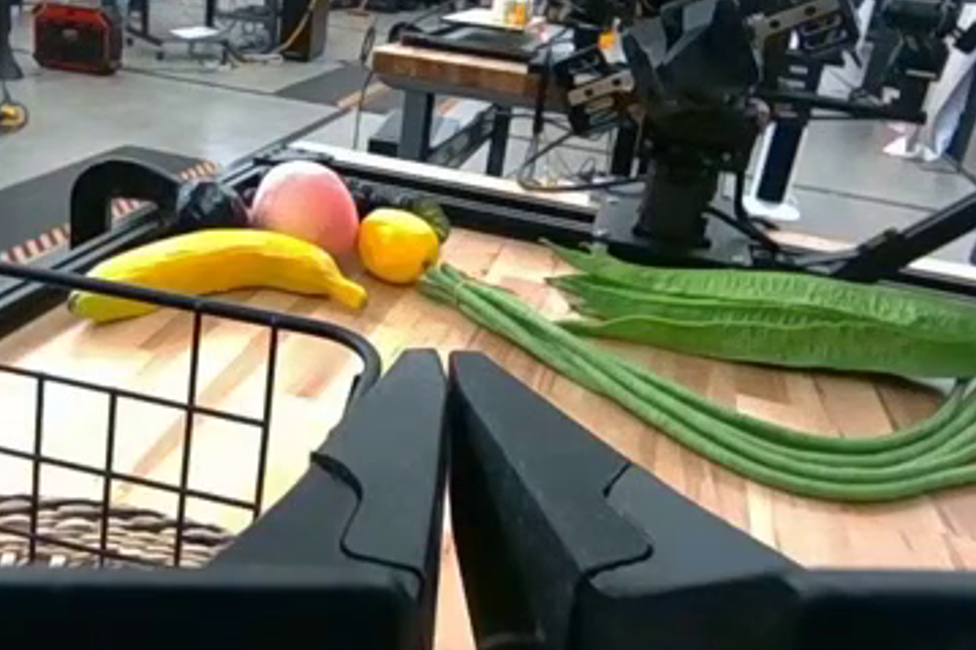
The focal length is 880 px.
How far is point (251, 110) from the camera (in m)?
4.524
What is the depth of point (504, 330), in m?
0.563
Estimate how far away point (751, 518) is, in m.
0.413
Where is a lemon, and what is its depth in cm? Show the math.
Position in the image: (401, 243)
Edges: (367, 216), (423, 272)
Apparent size = √((423 − 367)² + (272 − 216)²) = 79 px
True size ≈ 5.5 cm
Depth = focal length × true size ÷ apparent size = 880 × 5.5 ÷ 79 = 61.3 cm
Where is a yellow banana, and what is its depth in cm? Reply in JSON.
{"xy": [205, 262], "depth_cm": 55.7}
